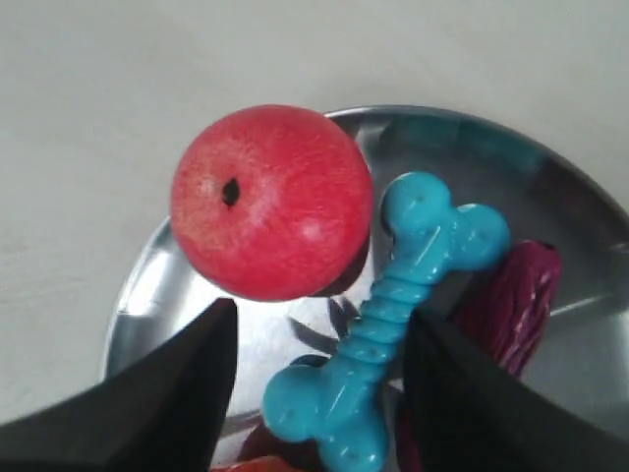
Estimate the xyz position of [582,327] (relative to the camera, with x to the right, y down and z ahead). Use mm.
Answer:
(125, 52, 227)

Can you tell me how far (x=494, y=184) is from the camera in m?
0.239

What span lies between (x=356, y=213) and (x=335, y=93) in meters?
0.103

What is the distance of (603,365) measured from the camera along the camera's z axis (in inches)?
8.78

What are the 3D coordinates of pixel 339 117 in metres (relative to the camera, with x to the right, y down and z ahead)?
(0.013, -0.048, 0.236)

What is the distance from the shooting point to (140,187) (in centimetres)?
26.2

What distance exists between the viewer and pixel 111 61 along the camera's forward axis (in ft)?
0.887

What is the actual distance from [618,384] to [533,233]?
76 millimetres

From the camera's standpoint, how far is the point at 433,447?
9.6cm

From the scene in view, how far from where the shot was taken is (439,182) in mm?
226

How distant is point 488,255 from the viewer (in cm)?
21.7

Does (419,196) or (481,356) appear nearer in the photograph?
(481,356)

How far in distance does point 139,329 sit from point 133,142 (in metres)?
0.100

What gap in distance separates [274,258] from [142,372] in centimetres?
8.9

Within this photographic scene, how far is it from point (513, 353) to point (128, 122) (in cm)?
22.2

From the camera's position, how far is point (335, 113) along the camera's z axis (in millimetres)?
236

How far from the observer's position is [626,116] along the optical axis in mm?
243

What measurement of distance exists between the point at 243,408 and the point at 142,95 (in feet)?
0.567

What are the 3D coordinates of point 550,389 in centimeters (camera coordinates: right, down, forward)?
(11.0, 8.0, 22.6)

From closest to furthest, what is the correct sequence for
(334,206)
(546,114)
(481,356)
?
(481,356)
(334,206)
(546,114)

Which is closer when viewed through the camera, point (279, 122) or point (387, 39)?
point (279, 122)

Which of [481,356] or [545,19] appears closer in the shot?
[481,356]

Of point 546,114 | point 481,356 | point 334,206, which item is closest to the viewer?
point 481,356
